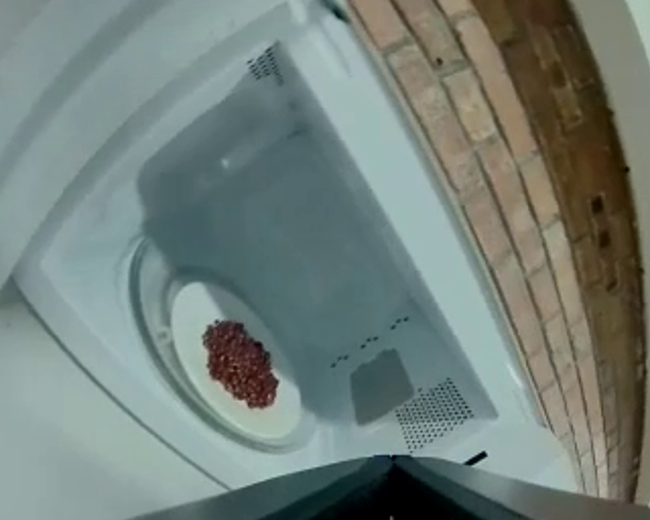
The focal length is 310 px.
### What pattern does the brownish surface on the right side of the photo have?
It has a pattern of bricks laid in rows with lighter mortar lines between them.

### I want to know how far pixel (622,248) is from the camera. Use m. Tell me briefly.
0.457 m or so.

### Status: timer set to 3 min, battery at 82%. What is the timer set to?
3 min

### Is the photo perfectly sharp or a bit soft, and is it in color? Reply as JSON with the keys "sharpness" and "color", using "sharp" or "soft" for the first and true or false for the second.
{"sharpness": "soft", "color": true}

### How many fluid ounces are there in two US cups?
Two US cups equal 16 US fluid ounces.

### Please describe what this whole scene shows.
The photo looks into an open white microwave, seen at a tilted angle. Inside, a white plate holding a pile of small dark red pieces sits on a round turntable. A brick surface runs along the right side, and a dark part of the gripper shows at the bottom.

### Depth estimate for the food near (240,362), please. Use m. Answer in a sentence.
The food near (240,362) sits about 0.272 m away.

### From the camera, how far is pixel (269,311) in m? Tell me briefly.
0.421 m from the camera.

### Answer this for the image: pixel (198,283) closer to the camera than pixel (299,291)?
Yep

